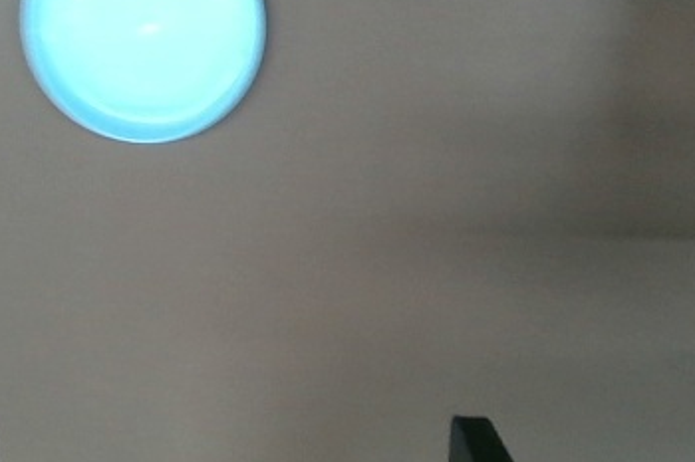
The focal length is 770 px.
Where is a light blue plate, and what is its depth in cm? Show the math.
Pixel: (141, 2)
Edge pixels: (20, 21), (265, 21)
Size in the image = 265 − 20 = 245 px
Physical size ≈ 19.1 cm
Depth = focal length × physical size ÷ size in the image = 770 × 19.1 ÷ 245 = 60.0 cm
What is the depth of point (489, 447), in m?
0.134
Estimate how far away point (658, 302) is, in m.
0.643
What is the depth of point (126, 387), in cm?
67.9
